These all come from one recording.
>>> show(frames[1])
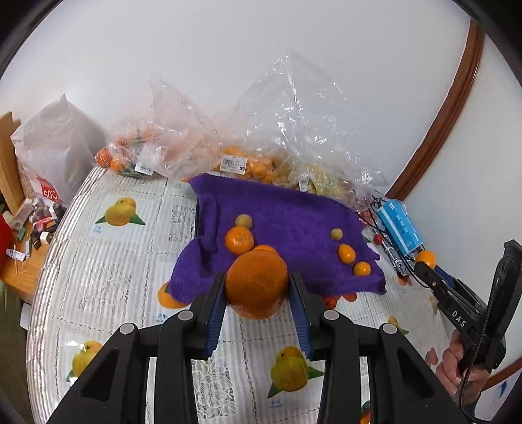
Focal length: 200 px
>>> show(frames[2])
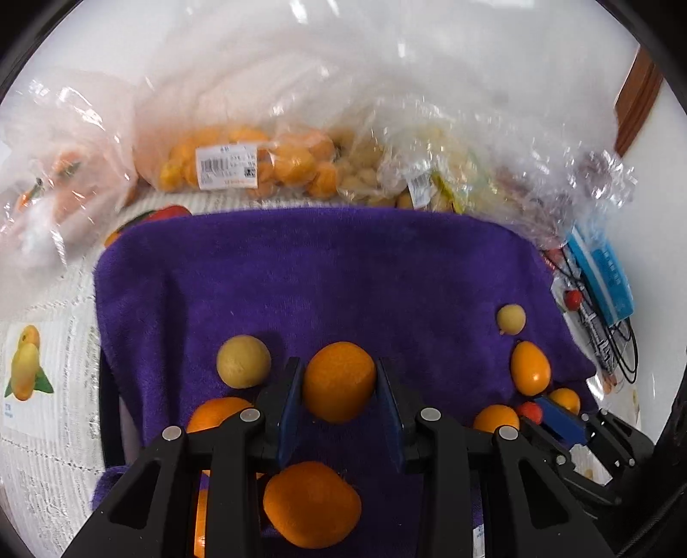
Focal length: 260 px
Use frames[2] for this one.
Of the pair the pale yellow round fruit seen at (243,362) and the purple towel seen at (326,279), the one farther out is the purple towel.
